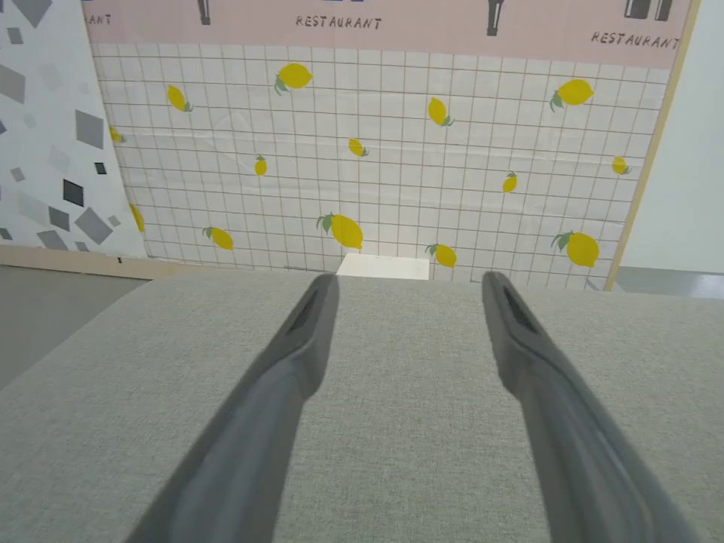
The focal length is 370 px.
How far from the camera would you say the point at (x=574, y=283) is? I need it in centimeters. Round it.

About 89 centimeters.

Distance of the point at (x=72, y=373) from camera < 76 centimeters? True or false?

true

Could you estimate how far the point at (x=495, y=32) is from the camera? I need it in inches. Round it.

Close to 27 inches.

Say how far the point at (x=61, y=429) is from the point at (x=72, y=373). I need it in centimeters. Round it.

Looks like 7 centimeters.

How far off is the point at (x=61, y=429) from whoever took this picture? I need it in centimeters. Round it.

26 centimeters from the camera.

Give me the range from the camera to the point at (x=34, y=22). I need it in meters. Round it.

Roughly 0.80 meters.

